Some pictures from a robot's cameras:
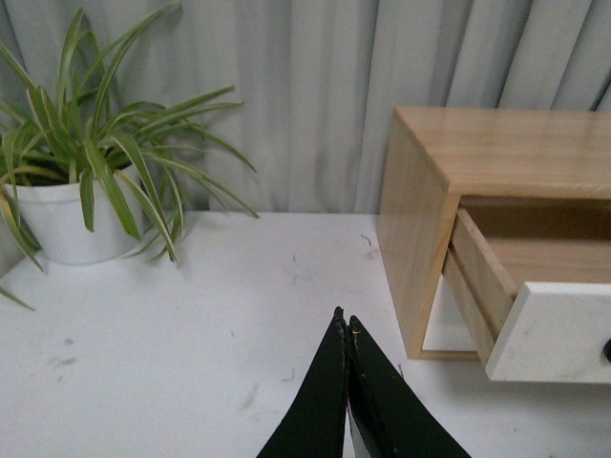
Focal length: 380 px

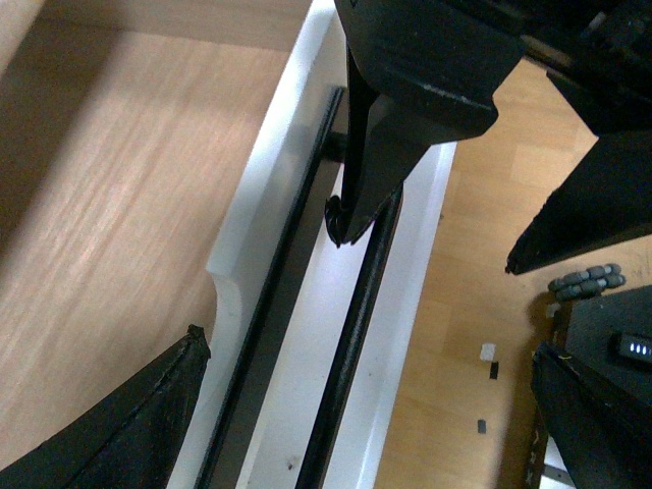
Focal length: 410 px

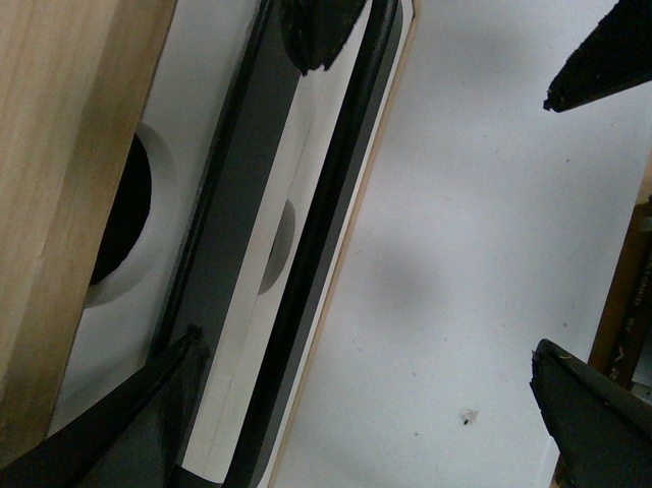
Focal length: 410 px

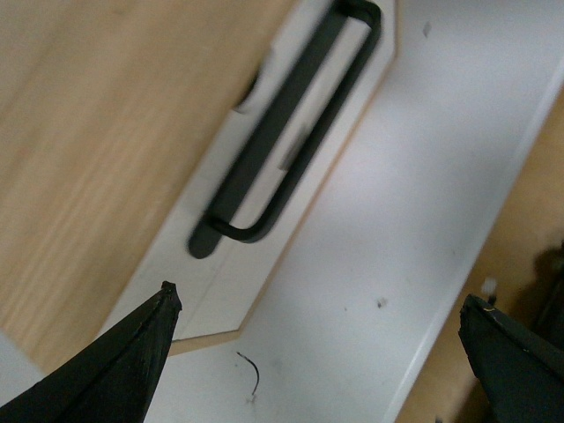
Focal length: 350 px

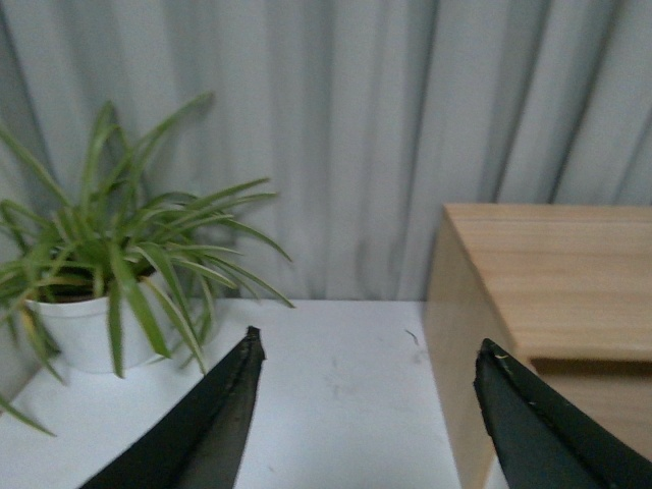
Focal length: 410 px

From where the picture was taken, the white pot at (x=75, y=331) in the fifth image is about 495mm away.
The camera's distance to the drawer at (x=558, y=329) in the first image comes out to 225mm.
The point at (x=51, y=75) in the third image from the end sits 65mm from the camera.
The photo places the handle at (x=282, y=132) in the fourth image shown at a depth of 204mm.
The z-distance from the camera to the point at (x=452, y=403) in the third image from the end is 248mm.
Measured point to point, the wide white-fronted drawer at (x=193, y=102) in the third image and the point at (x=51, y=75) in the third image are 31mm apart.
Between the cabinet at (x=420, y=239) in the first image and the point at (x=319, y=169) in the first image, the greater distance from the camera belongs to the point at (x=319, y=169) in the first image.
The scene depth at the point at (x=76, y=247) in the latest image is 497mm.
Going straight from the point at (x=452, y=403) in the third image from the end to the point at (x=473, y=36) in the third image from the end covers 233mm.
